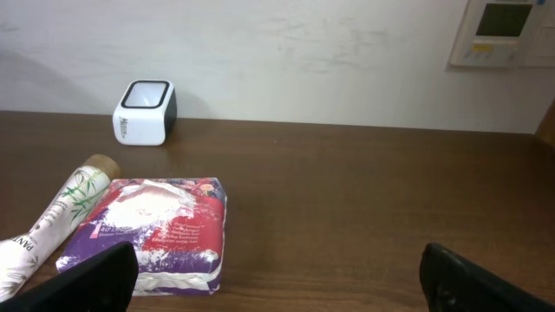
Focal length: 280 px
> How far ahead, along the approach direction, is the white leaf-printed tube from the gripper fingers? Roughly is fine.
0.12 m
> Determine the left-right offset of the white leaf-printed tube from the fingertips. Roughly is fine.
left: 0.23 m
